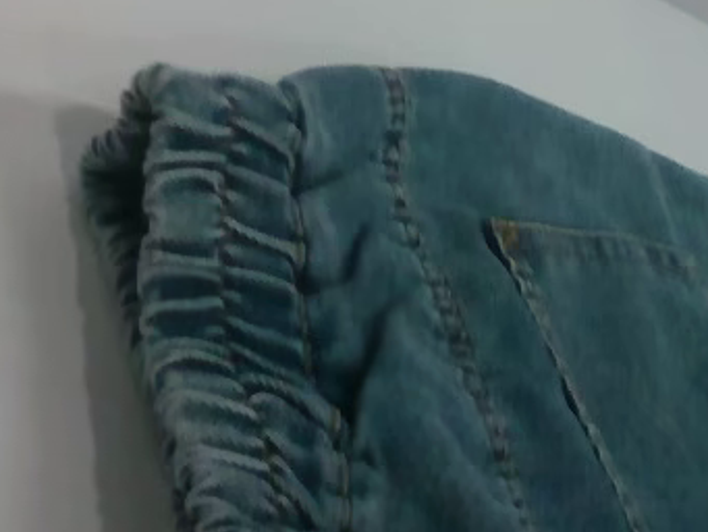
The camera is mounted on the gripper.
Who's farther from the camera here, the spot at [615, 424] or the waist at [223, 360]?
the spot at [615, 424]
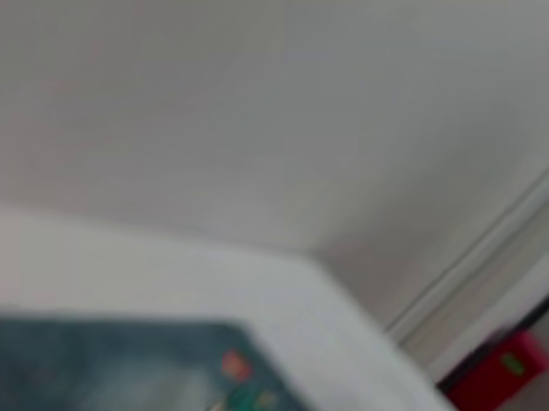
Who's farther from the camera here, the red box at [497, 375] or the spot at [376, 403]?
the red box at [497, 375]
